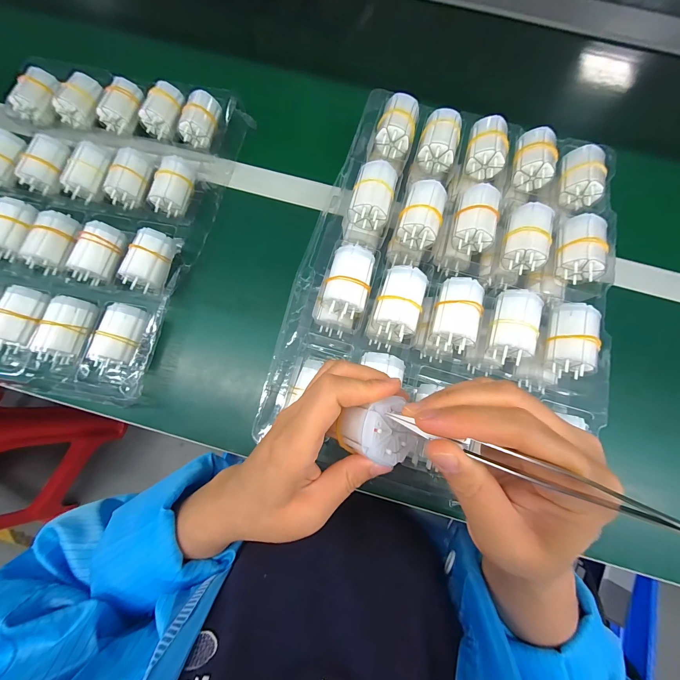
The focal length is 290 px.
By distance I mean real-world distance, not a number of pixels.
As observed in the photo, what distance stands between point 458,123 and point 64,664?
50.4cm

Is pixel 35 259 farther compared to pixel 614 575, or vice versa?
pixel 614 575

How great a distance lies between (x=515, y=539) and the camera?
0.13 m

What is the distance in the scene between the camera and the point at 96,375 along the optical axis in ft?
0.96

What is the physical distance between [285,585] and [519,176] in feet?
1.38

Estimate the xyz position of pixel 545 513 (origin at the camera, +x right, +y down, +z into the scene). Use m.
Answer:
(0.091, 0.077, 0.129)

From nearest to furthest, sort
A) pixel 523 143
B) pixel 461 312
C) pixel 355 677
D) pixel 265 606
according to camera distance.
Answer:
1. pixel 355 677
2. pixel 265 606
3. pixel 461 312
4. pixel 523 143

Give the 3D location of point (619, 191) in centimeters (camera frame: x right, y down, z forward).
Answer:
(106.2, -56.5, 111.0)

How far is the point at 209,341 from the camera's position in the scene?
12.63 inches

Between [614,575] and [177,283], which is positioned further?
[614,575]

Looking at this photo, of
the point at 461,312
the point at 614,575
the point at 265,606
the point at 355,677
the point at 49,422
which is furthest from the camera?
the point at 49,422

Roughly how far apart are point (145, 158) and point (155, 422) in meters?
0.30

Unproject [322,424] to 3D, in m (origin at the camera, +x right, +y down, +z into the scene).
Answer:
(-0.009, 0.044, 0.153)

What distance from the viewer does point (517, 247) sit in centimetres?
27.7

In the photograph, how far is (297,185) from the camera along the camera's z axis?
1.235 feet

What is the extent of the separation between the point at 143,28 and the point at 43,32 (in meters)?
0.33

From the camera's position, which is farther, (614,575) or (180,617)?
(614,575)

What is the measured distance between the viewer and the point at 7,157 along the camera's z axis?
321 millimetres

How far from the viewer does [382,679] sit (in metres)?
0.15

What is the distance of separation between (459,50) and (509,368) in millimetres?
1269

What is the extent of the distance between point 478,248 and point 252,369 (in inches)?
10.37

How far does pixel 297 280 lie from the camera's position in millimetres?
289

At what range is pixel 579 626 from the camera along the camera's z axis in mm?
178
